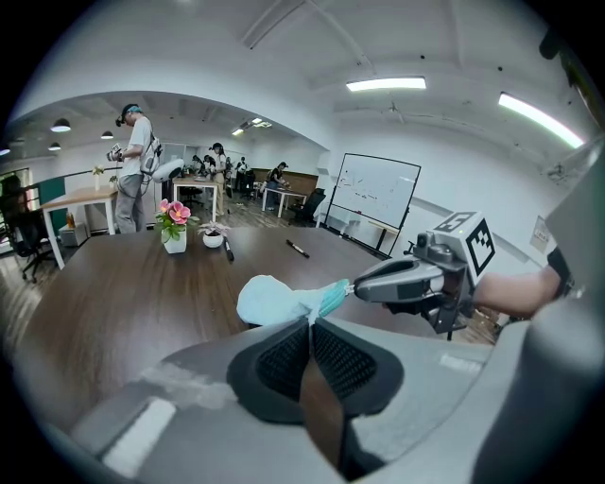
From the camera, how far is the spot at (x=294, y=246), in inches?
approximately 21.9 in
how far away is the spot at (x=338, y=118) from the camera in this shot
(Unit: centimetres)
approximately 284.3 cm
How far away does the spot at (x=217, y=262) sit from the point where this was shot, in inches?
approximately 13.9 in
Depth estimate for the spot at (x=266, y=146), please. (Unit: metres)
approximately 4.817 m
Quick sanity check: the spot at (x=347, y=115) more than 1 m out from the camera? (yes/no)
yes
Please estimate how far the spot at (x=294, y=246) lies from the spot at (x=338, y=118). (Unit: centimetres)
approximately 405.3 cm
